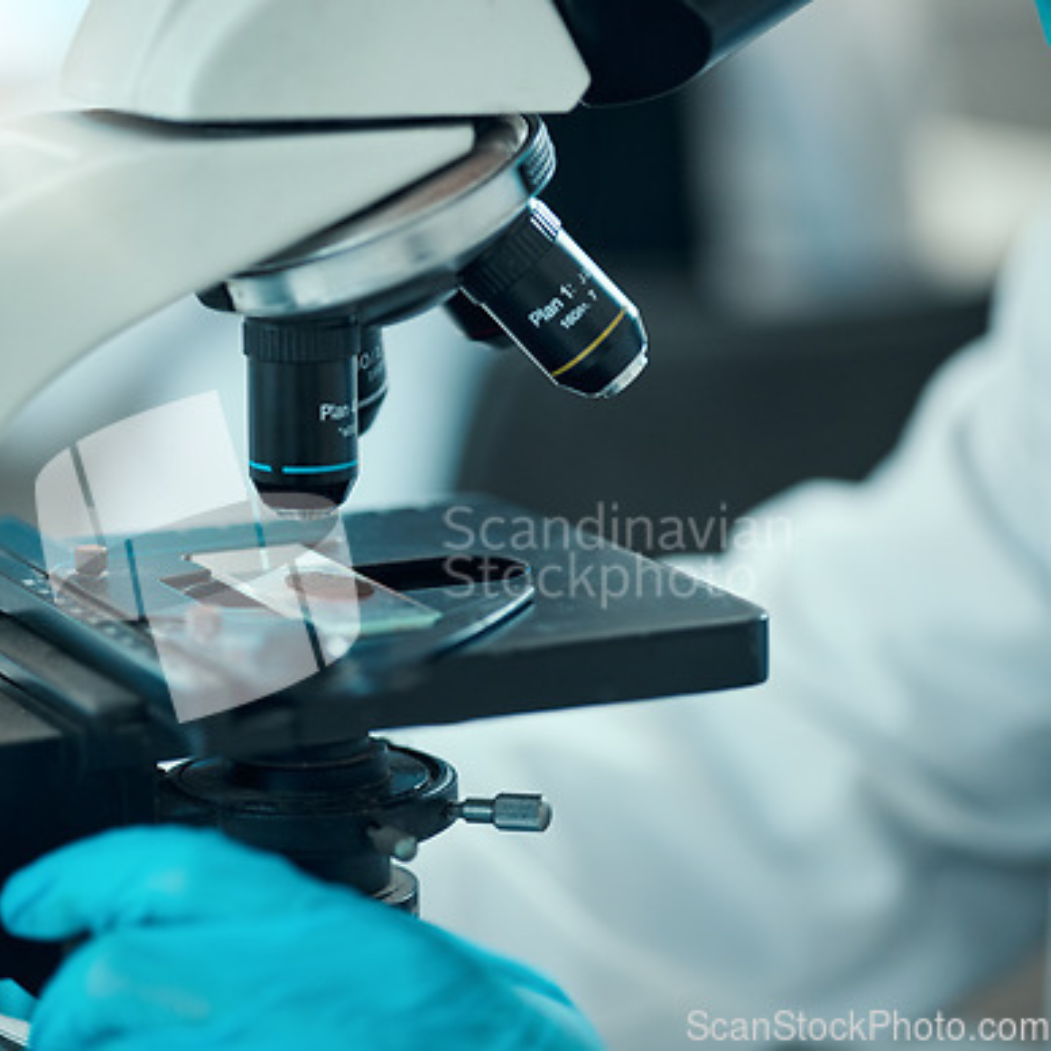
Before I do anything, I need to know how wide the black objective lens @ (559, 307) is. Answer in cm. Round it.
I'd say 2 cm.

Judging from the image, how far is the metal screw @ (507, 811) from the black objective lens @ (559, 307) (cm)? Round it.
Approximately 9 cm.

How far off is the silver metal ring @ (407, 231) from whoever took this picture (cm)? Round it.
44 cm.

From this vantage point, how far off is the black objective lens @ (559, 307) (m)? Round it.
It's about 0.46 m away.

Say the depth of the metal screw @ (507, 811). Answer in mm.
467 mm or so.

